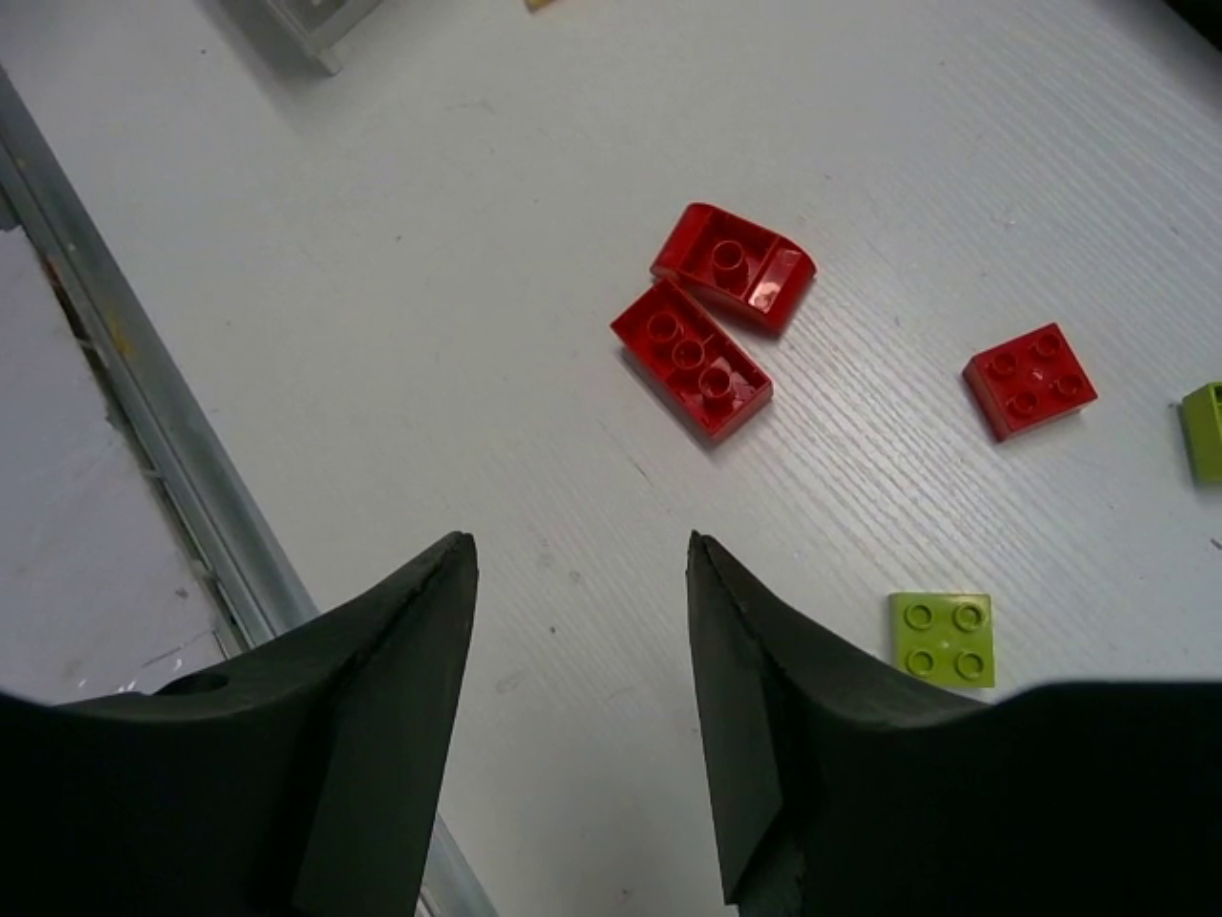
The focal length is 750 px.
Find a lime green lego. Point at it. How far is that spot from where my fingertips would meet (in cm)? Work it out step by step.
Where the fingertips would meet: pixel (579, 553), depth ≈ 14.9 cm
Lime green lego: pixel (944, 629), depth ≈ 25.9 cm
Forward = object depth - fingertip depth = 25.9 - 14.9 = 11.0 cm
Right of the fingertips ≈ 12.2 cm
Down from the fingertips ≈ 3.9 cm
Distance = sqrt(forward^2 + right^2 + down^2) = sqrt(11.0^2 + 12.2^2 + 3.9^2) = 16.9 cm
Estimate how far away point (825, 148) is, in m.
0.323
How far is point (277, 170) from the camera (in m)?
0.397
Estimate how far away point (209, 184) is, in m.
0.408
